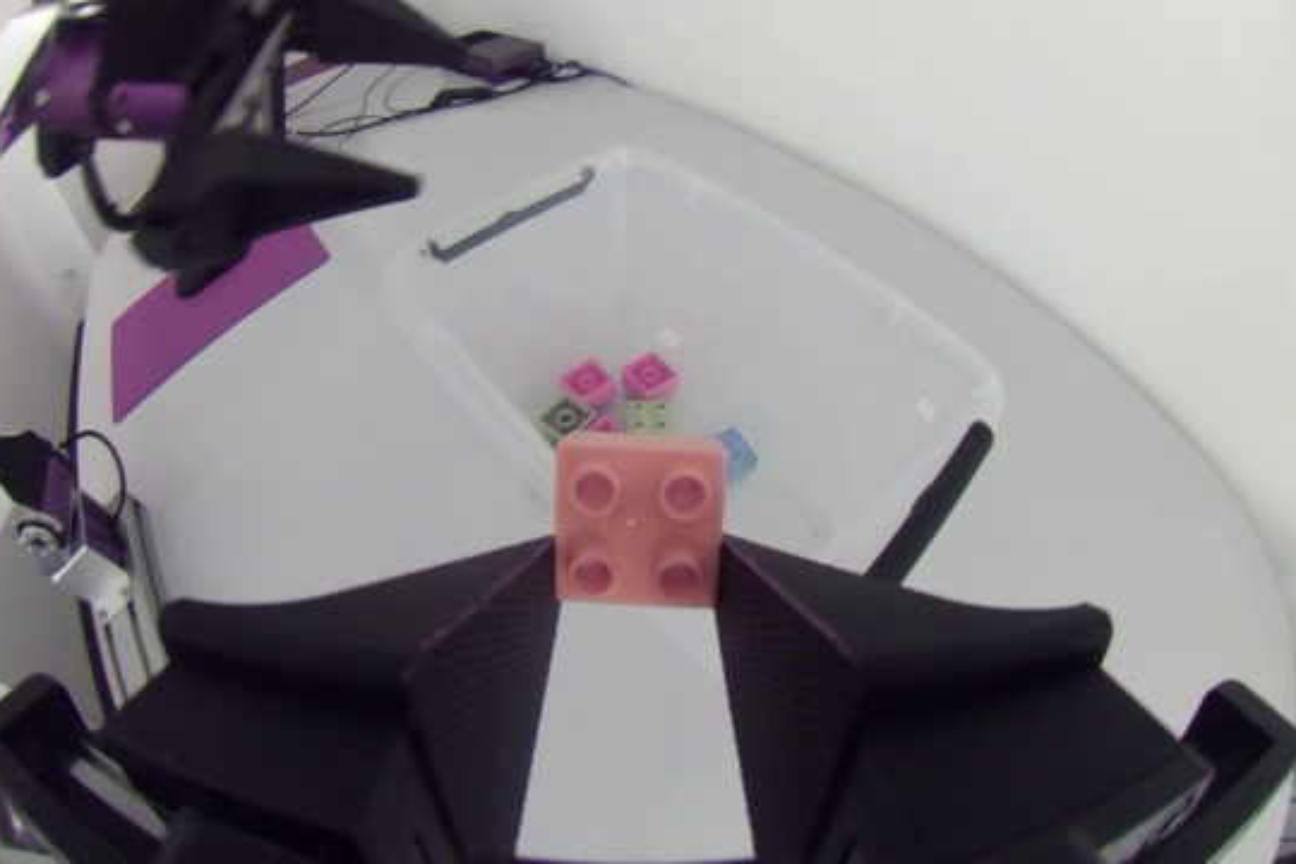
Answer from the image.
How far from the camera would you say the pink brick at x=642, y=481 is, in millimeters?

94 mm.

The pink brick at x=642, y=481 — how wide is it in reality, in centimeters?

2.9 cm.

